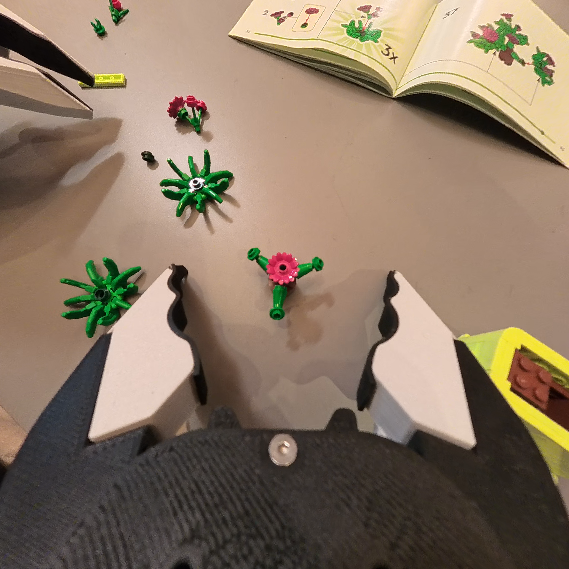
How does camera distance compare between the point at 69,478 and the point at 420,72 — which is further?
the point at 420,72

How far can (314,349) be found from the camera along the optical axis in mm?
138

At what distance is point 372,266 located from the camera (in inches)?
5.87

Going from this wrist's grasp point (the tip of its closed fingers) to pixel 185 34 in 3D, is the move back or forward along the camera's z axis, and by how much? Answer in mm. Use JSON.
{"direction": "forward", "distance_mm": 35}

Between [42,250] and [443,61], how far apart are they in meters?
0.29

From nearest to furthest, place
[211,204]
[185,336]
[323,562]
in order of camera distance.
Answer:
1. [323,562]
2. [185,336]
3. [211,204]

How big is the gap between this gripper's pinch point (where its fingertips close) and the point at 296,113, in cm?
11.2

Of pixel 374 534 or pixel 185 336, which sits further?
pixel 185 336

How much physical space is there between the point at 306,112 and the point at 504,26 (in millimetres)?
146

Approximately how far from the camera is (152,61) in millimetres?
182

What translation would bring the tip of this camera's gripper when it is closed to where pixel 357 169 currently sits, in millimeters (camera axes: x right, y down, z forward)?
(50, -64, 11)

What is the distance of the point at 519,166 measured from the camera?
16.5 cm

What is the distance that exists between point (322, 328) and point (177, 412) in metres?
0.09

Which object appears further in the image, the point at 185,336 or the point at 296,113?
the point at 296,113

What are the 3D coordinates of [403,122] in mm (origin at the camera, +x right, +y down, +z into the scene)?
(86, -117, 172)

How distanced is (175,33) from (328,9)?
119mm

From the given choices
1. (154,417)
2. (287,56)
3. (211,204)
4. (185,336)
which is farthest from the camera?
(287,56)

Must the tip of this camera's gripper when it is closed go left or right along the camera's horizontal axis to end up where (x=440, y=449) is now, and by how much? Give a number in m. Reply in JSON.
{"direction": "right", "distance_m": 0.035}

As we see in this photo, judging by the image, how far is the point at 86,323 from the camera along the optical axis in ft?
0.46

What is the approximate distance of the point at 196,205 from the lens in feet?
0.47

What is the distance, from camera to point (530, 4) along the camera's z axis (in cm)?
17.2

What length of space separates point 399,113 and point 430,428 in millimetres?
203

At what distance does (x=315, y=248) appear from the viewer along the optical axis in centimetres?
15.2

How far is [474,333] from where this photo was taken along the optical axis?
14.0 cm

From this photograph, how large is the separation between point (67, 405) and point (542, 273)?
0.24m

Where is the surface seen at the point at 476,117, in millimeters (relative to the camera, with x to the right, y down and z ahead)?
(140, -122, 173)

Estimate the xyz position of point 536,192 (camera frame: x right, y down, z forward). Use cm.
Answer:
(17.0, -6.2, 16.1)
